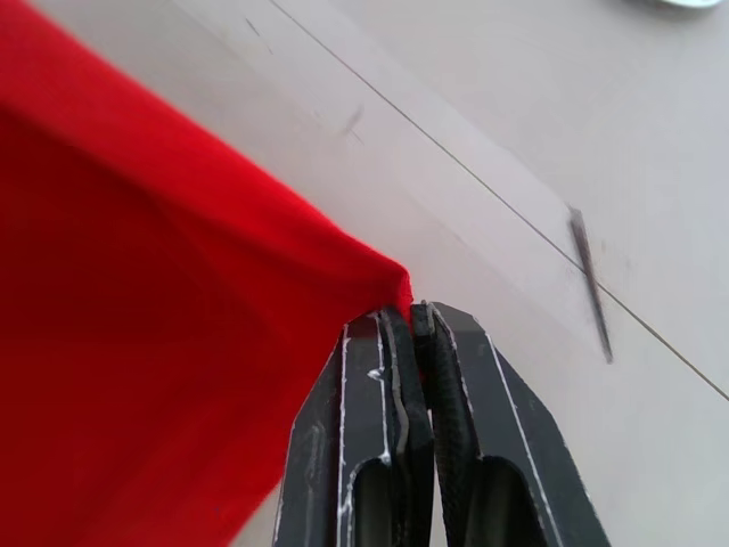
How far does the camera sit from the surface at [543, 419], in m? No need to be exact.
0.06 m
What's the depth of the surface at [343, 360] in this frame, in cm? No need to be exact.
7 cm
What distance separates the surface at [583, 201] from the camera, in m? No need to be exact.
0.22 m
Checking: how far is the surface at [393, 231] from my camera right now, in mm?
172 mm
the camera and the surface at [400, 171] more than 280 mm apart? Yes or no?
no
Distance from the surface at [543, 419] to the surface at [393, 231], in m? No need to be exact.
0.12 m
